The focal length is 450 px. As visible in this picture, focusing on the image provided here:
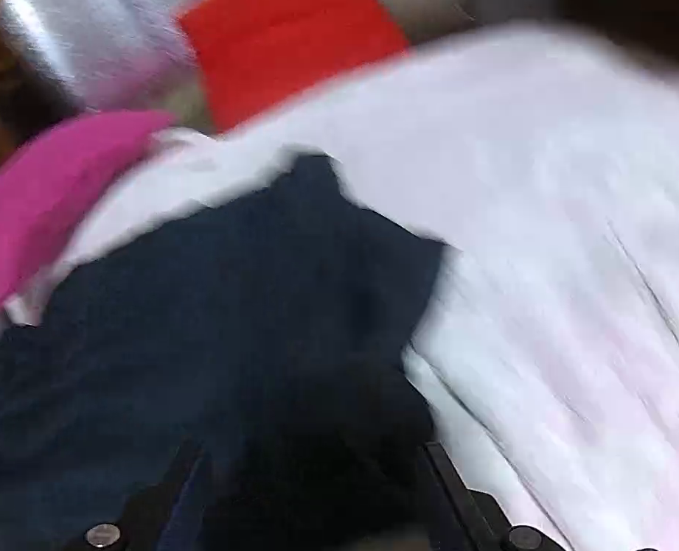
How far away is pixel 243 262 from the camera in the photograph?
285 mm

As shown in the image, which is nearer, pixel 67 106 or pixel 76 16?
pixel 76 16

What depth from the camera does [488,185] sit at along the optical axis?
12.88 inches

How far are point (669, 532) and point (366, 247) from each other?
21.7cm

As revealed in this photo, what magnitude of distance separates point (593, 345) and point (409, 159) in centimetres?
25.2

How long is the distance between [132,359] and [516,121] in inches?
14.66

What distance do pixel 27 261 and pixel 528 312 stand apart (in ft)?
2.117

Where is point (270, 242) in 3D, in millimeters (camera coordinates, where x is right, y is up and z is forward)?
(-44, 21, 286)

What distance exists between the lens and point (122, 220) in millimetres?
609

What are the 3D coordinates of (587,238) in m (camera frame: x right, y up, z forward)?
(0.154, 0.027, 0.252)

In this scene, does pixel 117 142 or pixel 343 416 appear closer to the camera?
pixel 343 416

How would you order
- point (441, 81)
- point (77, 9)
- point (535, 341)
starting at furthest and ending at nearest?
point (77, 9)
point (441, 81)
point (535, 341)

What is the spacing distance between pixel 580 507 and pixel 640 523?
0.028 m

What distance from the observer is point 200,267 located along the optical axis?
301mm

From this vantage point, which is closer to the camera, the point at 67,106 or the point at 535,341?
the point at 535,341

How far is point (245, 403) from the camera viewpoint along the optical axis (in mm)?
206

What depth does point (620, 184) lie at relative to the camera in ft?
0.888

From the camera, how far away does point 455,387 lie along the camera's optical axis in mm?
216

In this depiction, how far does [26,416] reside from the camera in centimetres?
27.1

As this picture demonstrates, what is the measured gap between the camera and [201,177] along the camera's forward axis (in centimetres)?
62.5

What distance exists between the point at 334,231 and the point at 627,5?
0.896 m

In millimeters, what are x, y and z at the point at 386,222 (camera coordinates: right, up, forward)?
(30, 34, 282)

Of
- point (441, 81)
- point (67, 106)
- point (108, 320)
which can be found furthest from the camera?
point (67, 106)
